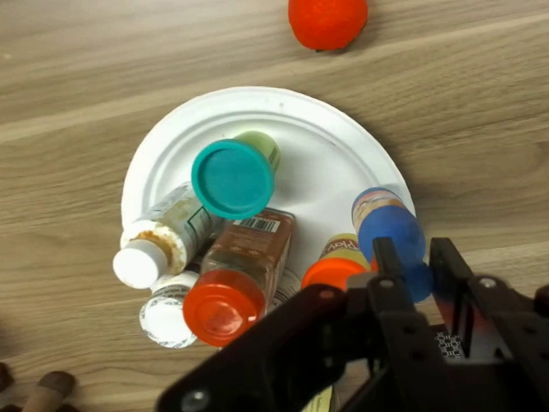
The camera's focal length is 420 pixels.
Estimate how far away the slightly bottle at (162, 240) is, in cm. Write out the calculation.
Real size ≈ 3.9 cm
Endpoints: (142, 216), (185, 266)
Size in pixels = √((185 − 142)² + (266 − 216)²) = 66 px
Distance = focal length × real size / size in pixels = 420 × 3.9 / 66 = 24.8 cm
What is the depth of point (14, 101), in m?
0.309
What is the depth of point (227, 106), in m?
0.276
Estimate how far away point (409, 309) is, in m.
0.113
